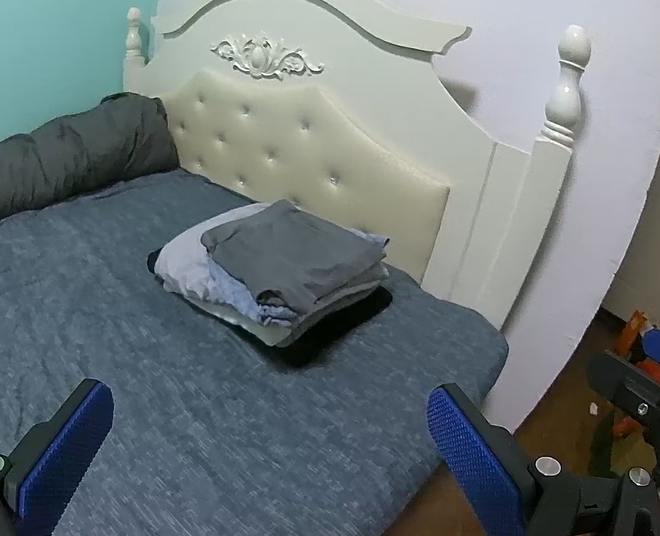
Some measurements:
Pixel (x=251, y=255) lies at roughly 0.539 metres from the camera.
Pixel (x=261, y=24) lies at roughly 0.785 metres from the camera.
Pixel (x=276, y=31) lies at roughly 0.771 metres from the camera.
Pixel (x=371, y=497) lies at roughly 0.399 metres from the camera.
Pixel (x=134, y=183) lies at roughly 1.027 metres from the camera.
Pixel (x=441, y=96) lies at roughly 0.632 metres from the camera.
